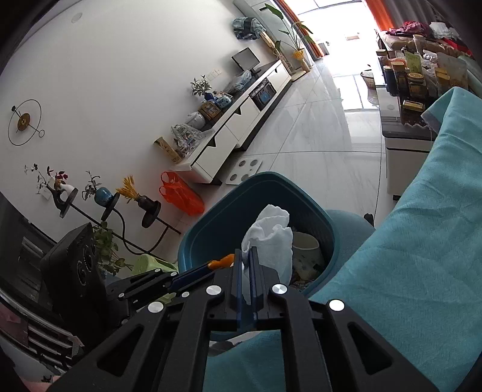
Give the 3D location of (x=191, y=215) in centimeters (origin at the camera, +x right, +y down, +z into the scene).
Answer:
(-45.4, 5.6, 159.5)

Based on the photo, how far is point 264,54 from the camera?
6.929 feet

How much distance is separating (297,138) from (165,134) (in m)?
1.193

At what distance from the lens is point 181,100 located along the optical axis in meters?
1.555

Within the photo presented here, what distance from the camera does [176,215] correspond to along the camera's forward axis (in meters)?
1.710

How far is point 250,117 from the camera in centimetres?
173.9

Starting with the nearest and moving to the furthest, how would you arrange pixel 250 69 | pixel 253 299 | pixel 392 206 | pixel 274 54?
pixel 253 299
pixel 392 206
pixel 250 69
pixel 274 54

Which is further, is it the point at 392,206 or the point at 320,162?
the point at 320,162

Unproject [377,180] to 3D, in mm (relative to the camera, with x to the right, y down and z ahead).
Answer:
(741, -155, 813)

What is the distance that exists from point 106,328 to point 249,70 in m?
2.652

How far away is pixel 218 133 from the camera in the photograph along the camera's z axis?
1.536 metres

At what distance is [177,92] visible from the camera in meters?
1.506

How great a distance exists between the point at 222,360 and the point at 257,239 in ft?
0.316

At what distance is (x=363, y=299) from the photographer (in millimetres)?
76

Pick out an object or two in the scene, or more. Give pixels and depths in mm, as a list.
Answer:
- tissue (269, 241): 133 mm
- bin (210, 237): 314 mm
- cup (305, 247): 280 mm

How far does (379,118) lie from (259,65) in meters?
1.883

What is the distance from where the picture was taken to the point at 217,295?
75 mm

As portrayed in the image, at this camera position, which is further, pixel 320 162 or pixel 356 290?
pixel 320 162
